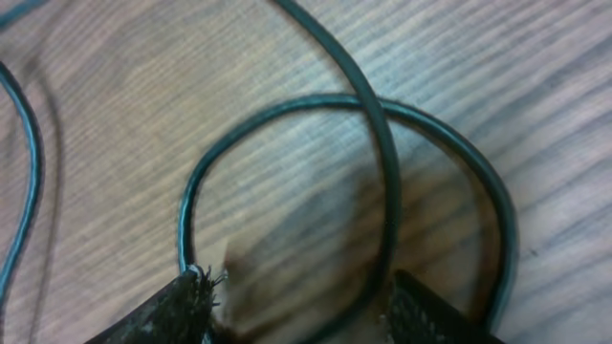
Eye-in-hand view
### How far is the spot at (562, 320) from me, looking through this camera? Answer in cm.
8.7

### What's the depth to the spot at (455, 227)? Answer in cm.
9.4

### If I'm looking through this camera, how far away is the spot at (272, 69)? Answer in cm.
11.1

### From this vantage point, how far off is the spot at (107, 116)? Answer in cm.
12.8

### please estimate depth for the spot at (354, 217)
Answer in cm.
10.2

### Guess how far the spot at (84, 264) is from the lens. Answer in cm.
13.0

